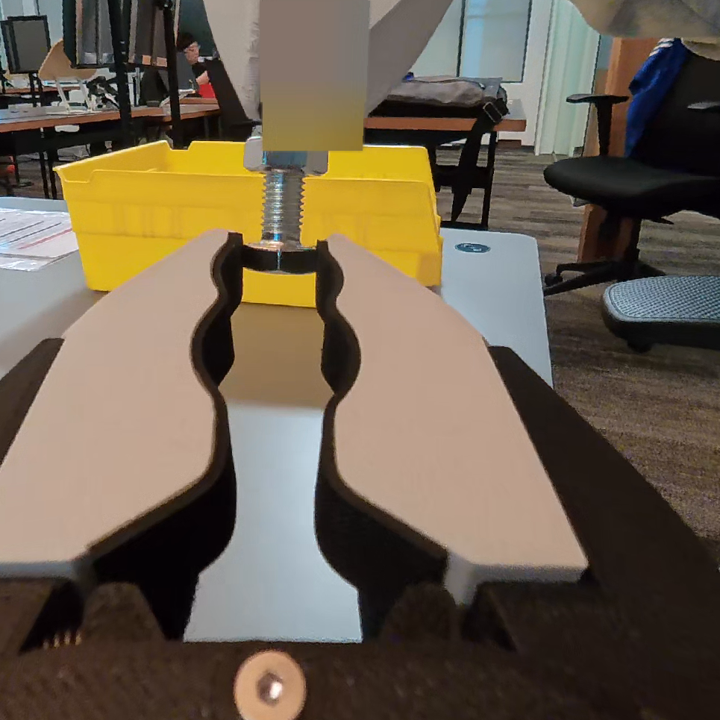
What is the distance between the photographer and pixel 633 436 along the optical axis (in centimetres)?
172.9

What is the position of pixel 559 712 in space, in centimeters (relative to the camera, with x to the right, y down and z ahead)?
(1.5, 2.7, 5.6)

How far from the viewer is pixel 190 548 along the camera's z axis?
0.073 m

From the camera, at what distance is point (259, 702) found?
5.7 cm

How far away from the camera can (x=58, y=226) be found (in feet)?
2.180

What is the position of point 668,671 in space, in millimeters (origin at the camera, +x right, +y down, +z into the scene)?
(27, 27, 63)

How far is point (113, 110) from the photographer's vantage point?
8.608 feet

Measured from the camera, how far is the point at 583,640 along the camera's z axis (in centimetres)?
6.4

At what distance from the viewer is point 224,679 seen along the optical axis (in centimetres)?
5.4

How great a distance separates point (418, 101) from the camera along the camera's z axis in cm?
168.9

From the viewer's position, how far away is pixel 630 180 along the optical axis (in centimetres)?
210.8
